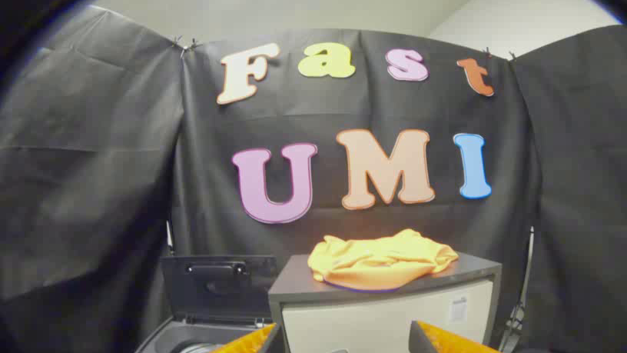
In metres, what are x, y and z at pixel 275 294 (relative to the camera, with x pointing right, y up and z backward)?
(-0.054, -0.169, -0.288)

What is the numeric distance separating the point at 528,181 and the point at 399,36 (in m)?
0.905

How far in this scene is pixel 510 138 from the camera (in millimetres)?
801

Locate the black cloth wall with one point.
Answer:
[83, 205]

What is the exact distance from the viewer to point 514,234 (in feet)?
2.433

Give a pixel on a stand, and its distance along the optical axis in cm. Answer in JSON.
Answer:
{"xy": [524, 281], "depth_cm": 73.7}

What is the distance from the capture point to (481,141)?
804mm

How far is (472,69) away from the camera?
0.880 metres

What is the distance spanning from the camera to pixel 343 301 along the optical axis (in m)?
0.285

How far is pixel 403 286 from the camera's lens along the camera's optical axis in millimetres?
278

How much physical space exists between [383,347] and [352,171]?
598mm

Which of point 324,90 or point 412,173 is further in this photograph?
point 324,90

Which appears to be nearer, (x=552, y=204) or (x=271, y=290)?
(x=271, y=290)

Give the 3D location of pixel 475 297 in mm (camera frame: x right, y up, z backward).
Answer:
(236, -196, -272)

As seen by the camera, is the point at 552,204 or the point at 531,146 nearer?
the point at 552,204

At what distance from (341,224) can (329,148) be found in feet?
0.940

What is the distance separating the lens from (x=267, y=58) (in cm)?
90.3

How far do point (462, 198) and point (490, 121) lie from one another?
0.410 m

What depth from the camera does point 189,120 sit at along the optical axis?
854 millimetres
